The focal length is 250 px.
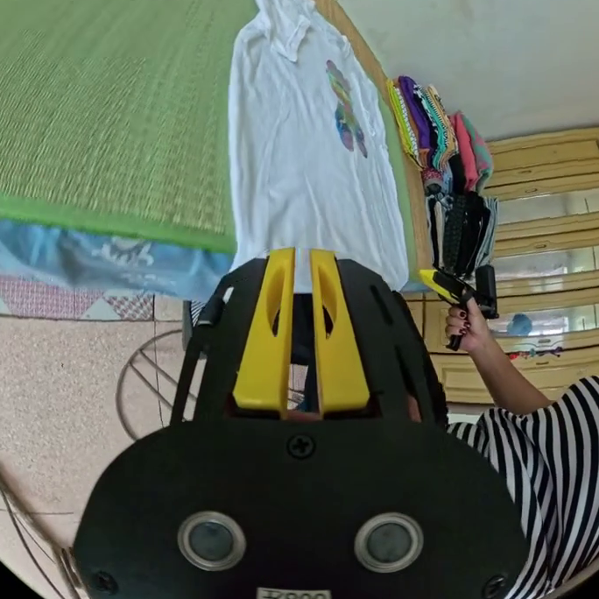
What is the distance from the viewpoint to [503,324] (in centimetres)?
122.0

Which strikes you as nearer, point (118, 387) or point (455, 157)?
point (118, 387)

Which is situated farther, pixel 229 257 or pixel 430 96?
pixel 430 96

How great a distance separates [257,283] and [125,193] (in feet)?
0.397

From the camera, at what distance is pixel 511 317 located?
118.8 cm

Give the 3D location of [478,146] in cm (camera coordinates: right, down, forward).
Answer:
(89.6, -71.6, 86.5)

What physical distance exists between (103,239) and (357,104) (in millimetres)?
588

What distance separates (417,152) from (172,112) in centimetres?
98.5

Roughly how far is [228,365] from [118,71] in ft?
0.756

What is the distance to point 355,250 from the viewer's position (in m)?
0.362

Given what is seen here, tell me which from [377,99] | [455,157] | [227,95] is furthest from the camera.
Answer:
[455,157]

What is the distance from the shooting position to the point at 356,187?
1.277ft

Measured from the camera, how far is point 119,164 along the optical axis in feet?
0.408

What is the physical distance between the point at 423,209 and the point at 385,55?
0.697 metres

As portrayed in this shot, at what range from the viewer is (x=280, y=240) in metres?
0.239

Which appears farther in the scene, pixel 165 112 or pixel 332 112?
pixel 332 112

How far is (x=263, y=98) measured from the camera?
0.226m

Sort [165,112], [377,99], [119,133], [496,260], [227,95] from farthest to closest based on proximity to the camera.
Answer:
[496,260], [377,99], [227,95], [165,112], [119,133]

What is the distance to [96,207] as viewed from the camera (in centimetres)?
11.7

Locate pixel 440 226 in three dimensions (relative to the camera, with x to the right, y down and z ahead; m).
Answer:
(0.660, -0.320, 1.000)

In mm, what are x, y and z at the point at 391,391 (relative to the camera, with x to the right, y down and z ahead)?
(26, 27, 66)

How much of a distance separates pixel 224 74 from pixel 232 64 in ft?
0.088

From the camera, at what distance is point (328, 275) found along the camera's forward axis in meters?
0.101
